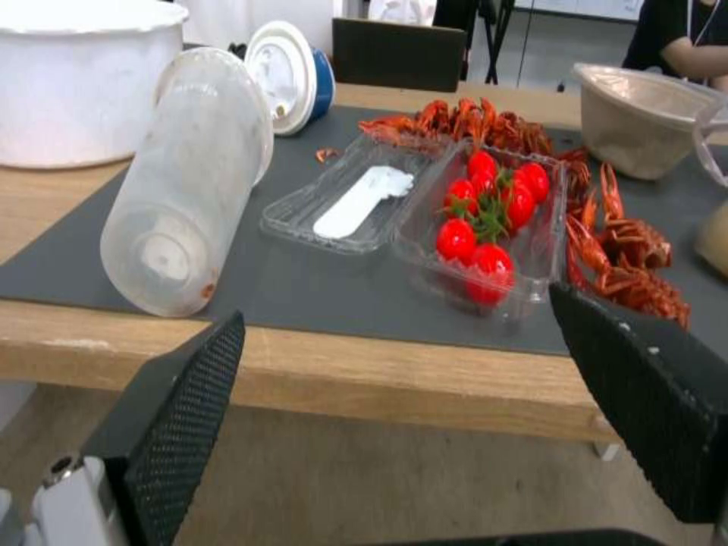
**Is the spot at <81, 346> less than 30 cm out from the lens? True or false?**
True.

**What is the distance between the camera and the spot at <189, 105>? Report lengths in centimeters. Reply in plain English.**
Looking through the camera, the spot at <189, 105> is about 24 cm away.

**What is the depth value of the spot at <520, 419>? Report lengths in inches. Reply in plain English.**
From where the picture was taken, the spot at <520, 419> is about 8 in away.

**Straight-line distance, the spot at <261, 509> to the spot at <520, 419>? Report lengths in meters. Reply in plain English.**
Taking depth into account, the spot at <261, 509> and the spot at <520, 419> are 0.93 m apart.

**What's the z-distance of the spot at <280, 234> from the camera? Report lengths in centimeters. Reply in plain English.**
The spot at <280, 234> lies at roughly 27 cm from the camera.

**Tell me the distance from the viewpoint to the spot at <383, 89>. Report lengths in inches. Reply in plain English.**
The estimated depth of the spot at <383, 89> from the camera is 26 in.

